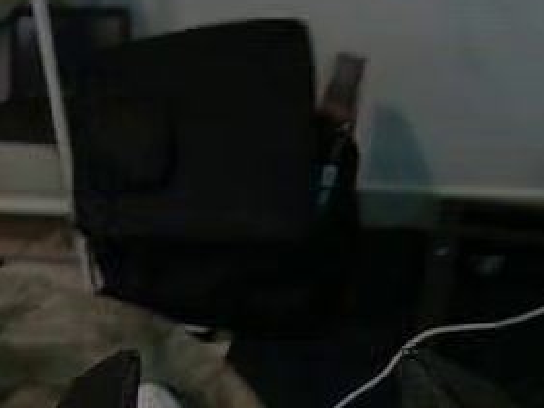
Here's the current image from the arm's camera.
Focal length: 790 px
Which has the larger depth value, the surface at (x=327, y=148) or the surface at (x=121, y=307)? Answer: surface at (x=327, y=148)
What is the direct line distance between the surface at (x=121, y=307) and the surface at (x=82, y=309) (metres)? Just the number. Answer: 0.034
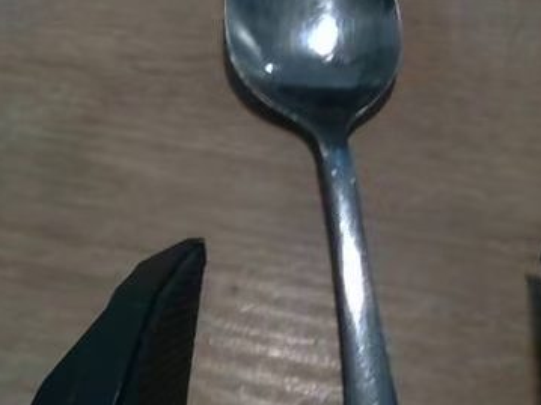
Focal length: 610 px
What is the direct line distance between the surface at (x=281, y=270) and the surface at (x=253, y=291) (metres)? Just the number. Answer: 0.007
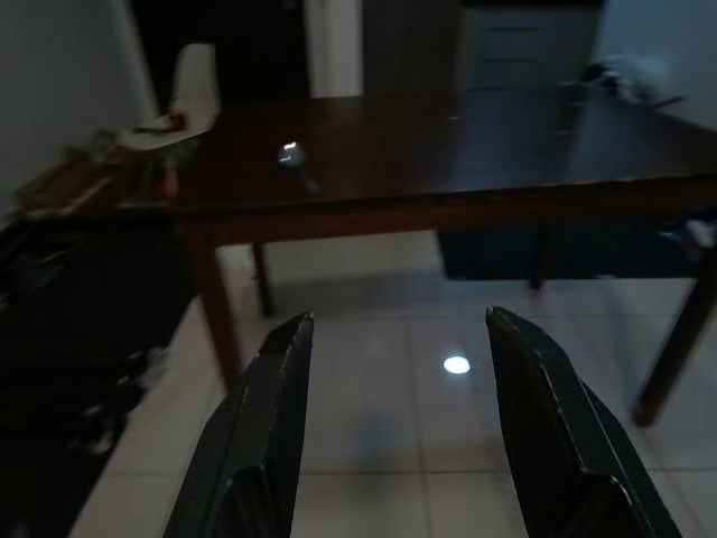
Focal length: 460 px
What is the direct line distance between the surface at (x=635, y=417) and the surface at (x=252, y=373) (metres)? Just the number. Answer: 1.220
